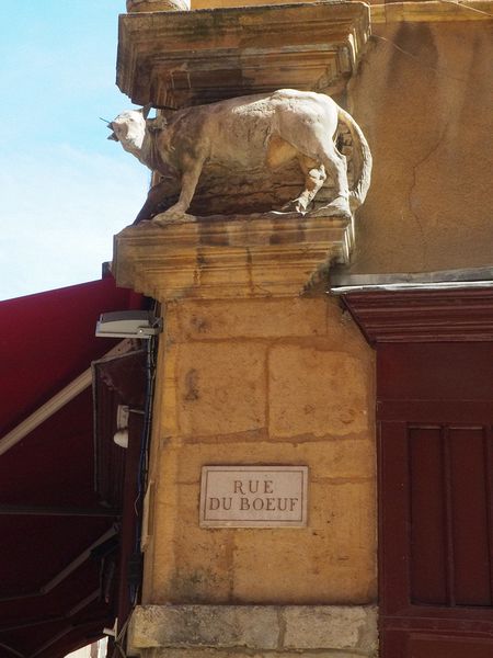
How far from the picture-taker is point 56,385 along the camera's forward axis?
17.7ft

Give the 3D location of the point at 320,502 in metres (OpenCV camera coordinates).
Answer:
(0.27, 0.64, 4.16)

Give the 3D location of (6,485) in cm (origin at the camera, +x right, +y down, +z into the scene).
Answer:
(-128, 83, 602)

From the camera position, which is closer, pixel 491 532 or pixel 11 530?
pixel 491 532

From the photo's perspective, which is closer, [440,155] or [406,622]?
[406,622]

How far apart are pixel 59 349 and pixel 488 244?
1.99 m

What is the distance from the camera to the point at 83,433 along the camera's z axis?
19.7ft

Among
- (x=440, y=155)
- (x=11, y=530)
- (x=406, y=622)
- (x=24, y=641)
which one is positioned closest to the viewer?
(x=406, y=622)

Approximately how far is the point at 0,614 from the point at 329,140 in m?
4.33

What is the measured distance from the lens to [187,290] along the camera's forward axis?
4566 millimetres

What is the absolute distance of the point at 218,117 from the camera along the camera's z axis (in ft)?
15.4

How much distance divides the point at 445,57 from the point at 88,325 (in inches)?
78.1

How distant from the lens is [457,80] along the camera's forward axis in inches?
193

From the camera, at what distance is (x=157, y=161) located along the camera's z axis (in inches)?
188

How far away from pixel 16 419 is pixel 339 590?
2063 mm

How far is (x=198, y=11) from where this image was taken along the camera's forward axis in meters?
4.88

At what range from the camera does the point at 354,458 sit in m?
4.23

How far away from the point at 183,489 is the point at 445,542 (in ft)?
3.23

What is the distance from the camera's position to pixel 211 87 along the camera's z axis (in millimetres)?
4953

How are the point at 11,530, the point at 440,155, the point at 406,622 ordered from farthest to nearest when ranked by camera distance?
the point at 11,530 > the point at 440,155 > the point at 406,622

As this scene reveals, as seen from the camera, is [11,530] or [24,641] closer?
[11,530]

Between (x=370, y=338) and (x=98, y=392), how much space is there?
156 cm

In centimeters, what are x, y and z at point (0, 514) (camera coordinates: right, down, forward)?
(-135, 102, 622)
